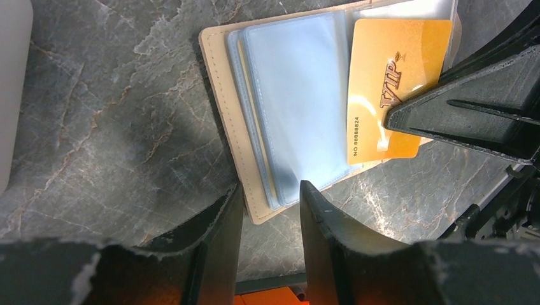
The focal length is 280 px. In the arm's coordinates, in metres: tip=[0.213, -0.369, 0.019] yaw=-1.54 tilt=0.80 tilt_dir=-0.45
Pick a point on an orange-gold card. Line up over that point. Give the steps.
Orange-gold card: pixel (400, 47)
Spot straight below the gripper: (270, 187)
Offset right in the picture ≈ 0.073 m
Offset up in the picture ≈ 0.076 m
Picture right, in the arm's axes = (cos(yaw), sin(yaw)) = (cos(-1.54), sin(-1.54)) = (0.031, -1.000)
Picture up, in the arm's axes = (-sin(yaw), cos(yaw)) = (1.000, 0.031)
Move = offset right · picture right + offset up · picture up = 0.073 · (0.031, -1.000) + 0.076 · (1.000, 0.031) = (0.078, -0.071) m
New position = tip + move = (0.213, -0.369) + (0.078, -0.071) = (0.291, -0.440) m
Length of the move = √(0.078² + (-0.071)²) = 0.105 m
Lined up before the move (within 0.02 m)? 0.105 ≥ 0.02, so no
